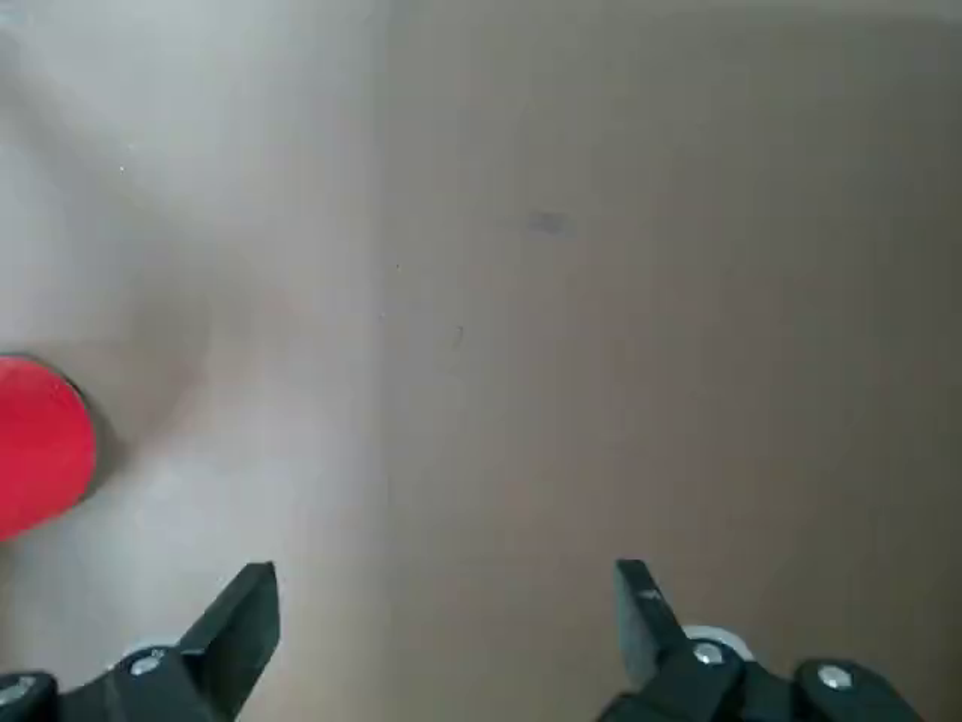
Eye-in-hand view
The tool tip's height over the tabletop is 18.6 in.
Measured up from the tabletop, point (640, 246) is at 0.0 in.
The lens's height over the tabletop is 24.5 in.
